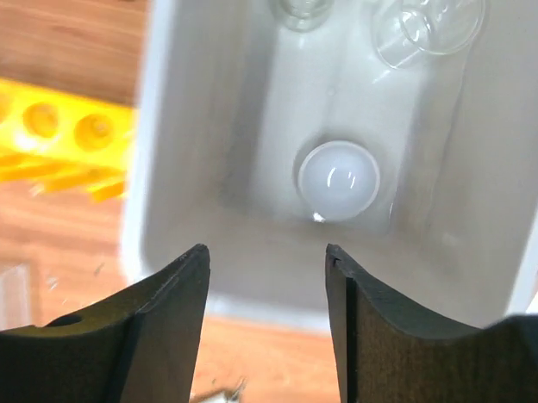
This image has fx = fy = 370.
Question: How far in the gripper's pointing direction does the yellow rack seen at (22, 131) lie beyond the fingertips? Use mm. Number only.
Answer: 96

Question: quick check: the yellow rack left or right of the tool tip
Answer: left

